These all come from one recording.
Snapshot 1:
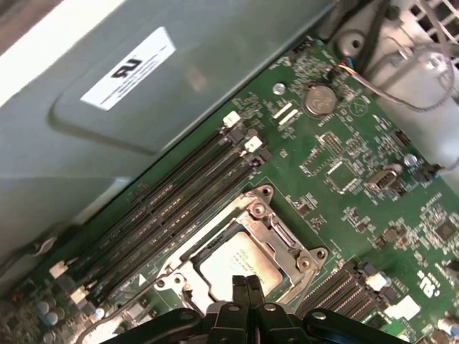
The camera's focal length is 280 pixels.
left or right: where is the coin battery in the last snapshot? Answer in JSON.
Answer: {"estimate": "right"}
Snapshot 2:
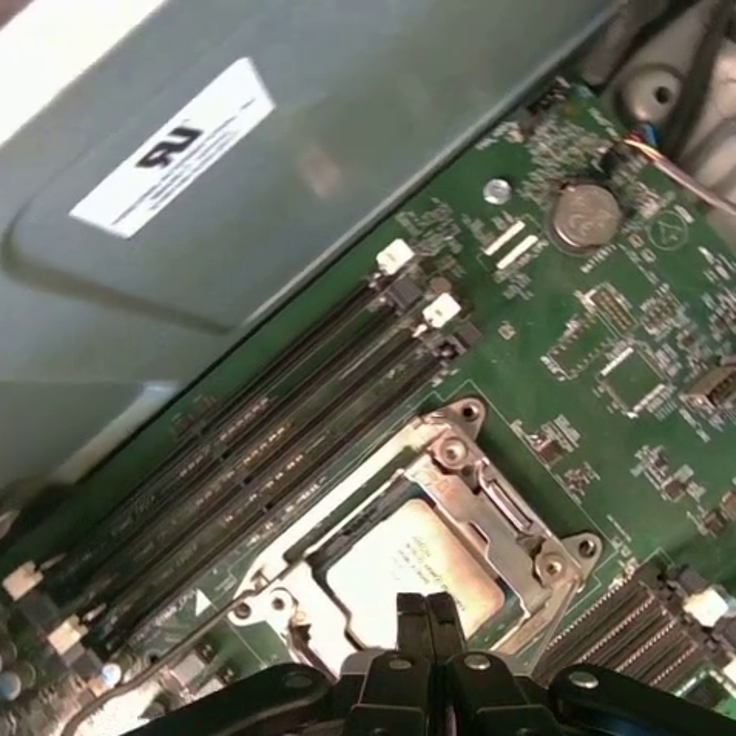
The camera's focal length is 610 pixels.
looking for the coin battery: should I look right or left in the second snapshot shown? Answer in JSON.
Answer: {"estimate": "right"}
